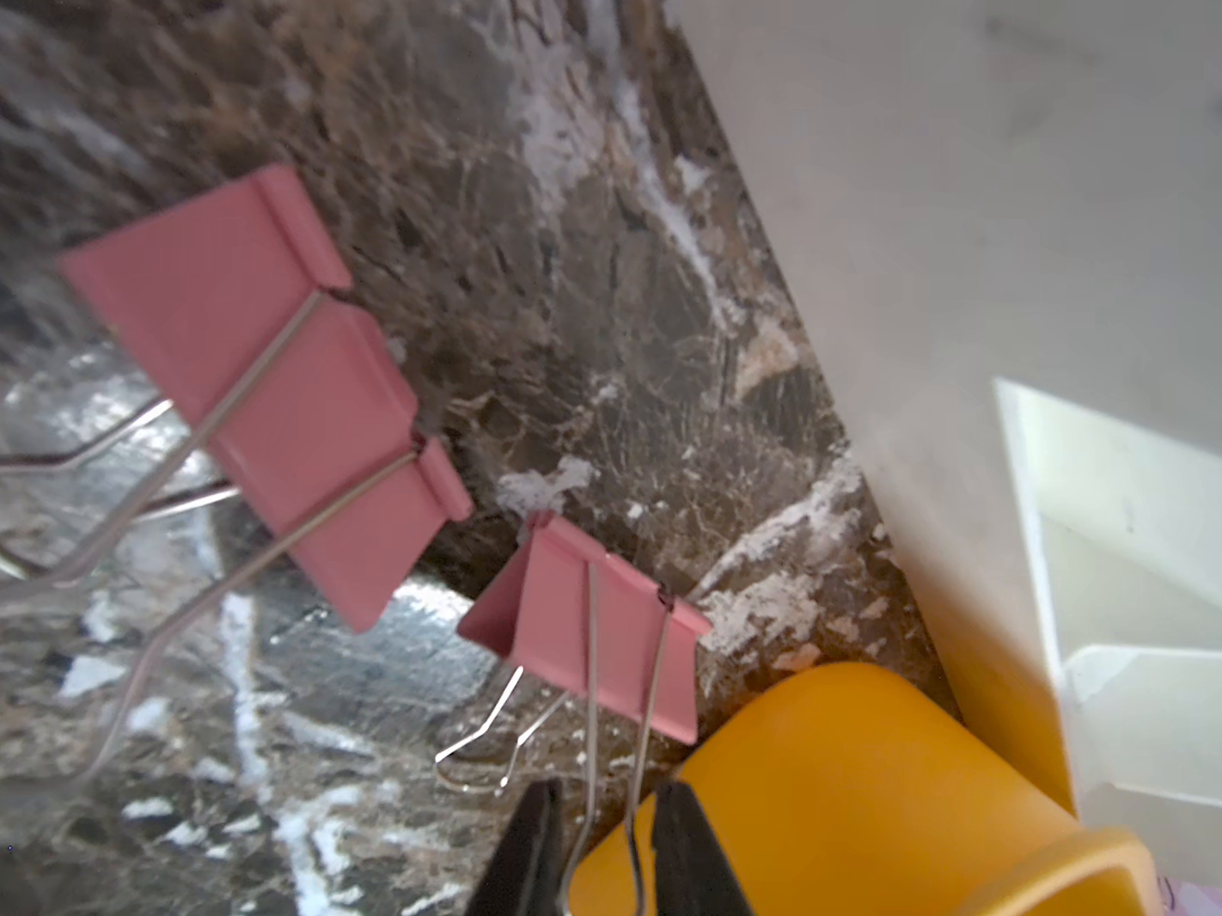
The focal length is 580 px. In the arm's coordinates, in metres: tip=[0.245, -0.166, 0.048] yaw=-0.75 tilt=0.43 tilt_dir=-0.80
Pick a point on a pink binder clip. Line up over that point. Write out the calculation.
Pink binder clip: pixel (211, 281)
Where the gripper would land: (539, 662)
Gap right in the picture ≈ -0.037 m
Gap up in the picture ≈ 0.078 m
Picture right, in the arm's axes = (cos(yaw), sin(yaw)) = (cos(-0.75), sin(-0.75)) = (0.732, -0.682)
Picture up, in the arm's axes = (-sin(yaw), cos(yaw)) = (0.682, 0.732)
Move = gap right × picture right + gap up × picture up = -0.037 × (0.732, -0.682) + 0.078 × (0.682, 0.732) = (0.026, 0.082) m
Goal = tip + move = (0.245, -0.166) + (0.026, 0.082) = (0.271, -0.084) m
Distance to move = √(0.026² + 0.082²) = 0.086 m
Lined up before moving (within 0.02 m)? 0.086 ≥ 0.02, so no
